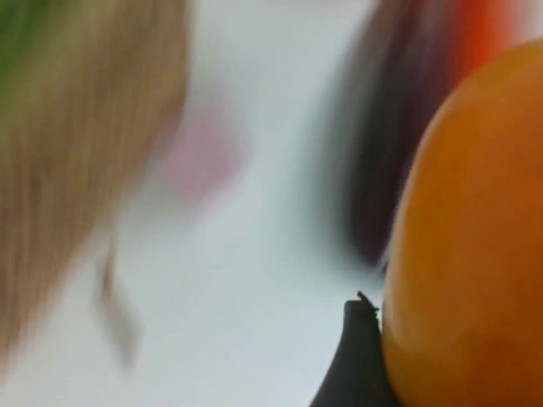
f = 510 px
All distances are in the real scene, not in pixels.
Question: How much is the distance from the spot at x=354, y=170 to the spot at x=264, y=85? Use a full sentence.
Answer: The real-world distance between the spot at x=354, y=170 and the spot at x=264, y=85 is approximately 65 mm.

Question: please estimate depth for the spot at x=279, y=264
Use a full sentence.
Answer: From where the picture was taken, the spot at x=279, y=264 is about 270 mm away.

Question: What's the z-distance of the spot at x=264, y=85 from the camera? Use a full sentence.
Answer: The spot at x=264, y=85 appears at a camera distance of 263 mm.

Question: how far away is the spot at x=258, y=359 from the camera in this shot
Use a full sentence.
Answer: The estimated depth of the spot at x=258, y=359 from the camera is 270 mm.

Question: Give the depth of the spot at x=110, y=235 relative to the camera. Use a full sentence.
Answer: The spot at x=110, y=235 appears at a camera distance of 260 mm.

